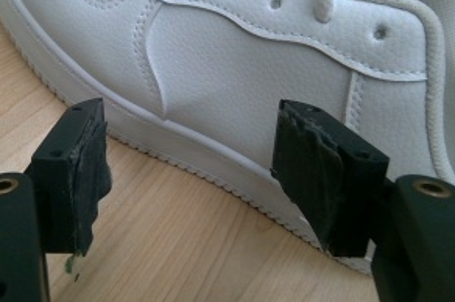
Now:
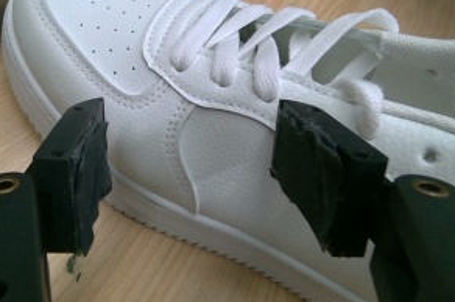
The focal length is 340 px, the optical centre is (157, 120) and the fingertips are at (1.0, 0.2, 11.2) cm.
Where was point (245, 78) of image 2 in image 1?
out of view
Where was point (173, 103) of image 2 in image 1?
[141, 2]
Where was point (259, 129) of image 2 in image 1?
[222, 24]
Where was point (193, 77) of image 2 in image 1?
out of view
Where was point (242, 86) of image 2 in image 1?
out of view
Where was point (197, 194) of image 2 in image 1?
[163, 94]
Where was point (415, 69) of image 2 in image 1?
out of view
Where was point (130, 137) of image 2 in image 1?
[100, 37]
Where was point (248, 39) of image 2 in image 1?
out of view
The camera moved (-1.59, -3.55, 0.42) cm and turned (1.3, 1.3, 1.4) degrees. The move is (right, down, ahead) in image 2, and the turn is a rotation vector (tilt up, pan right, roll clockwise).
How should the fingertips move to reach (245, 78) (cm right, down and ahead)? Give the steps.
Match in image 1: out of view, so can't triangulate
Depth ≈ 11.9 cm
Right of the camera = (x - centre x) * depth / focal length = (245 - 157) * 11.9 / 340 = 3.1 cm
Down from the camera = (y - centre y) * depth / focal length = (78 - 120) * 11.9 / 340 = -1.5 cm
Offset = (right, down, depth) - fingertips = (3.1, -1.5, 11.9) - (1.0, 0.2, 11.2) = (2.1, -1.7, 0.7) cm
Is that point where the fingertips would close? maybe
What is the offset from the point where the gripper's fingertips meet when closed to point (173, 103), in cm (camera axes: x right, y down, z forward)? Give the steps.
Match in image 1: (141, 2)
Lens distortion: small
Corrected for the turn = (141, 2) rotated by (-1.3, -1.3, -1.4) degrees = (131, 11)
Disparity in y = 11 - 103 = -92 px
Pixels from centre = 11 - 120 = -109 px
Depth = (focal length * move down - pixels from centre * move ahead) / disparity = (340 * (-3.55) - (-109) * 0.42) / (-92) = (-1207 - (-45.78)) / (-92) = -1161.22 / (-92) = 12.6 cm
Right of the camera = (x - centre x) * depth / focal length = (173 - 157) * 12.6 / 340 = 0.6 cm
Down from the camera = (y - centre y) * depth / focal length = (103 - 120) * 12.6 / 340 = -0.6 cm
Offset = (right, down, depth) - fingertips = (0.6, -0.6, 12.6) - (1.0, 0.2, 11.2) = (-0.4, -0.8, 1.4) cm
Is that point where the fingertips would close? no
